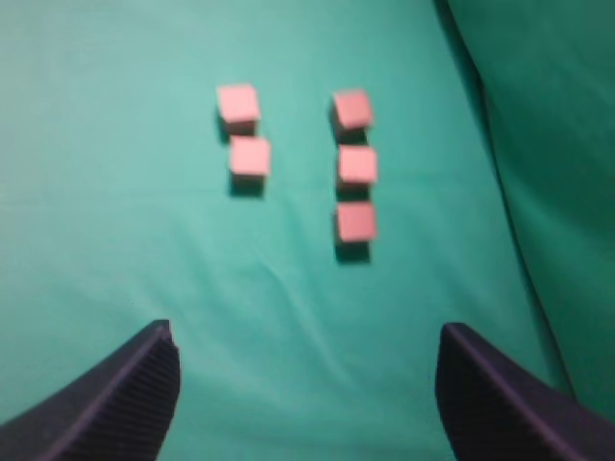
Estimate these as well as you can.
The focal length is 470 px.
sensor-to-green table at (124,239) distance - 39 centimetres.
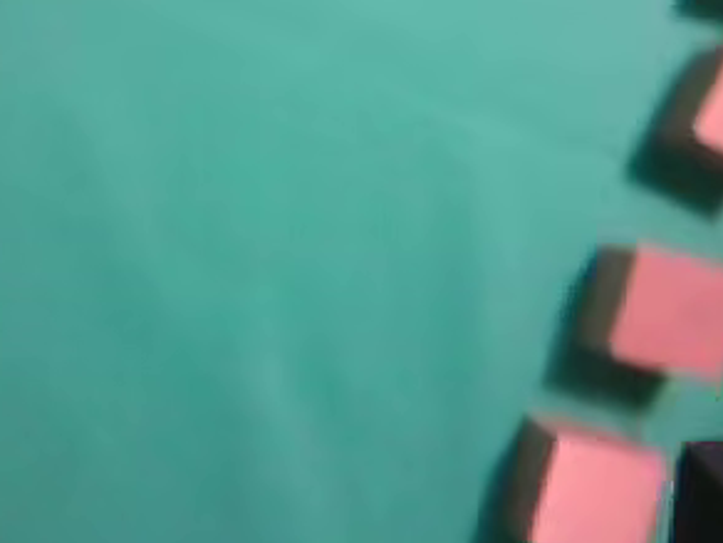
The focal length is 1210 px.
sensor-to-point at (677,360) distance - 31 centimetres.
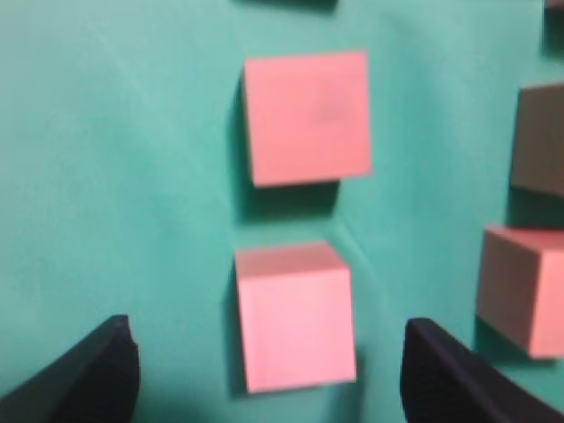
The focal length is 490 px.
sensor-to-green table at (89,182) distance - 15 centimetres.
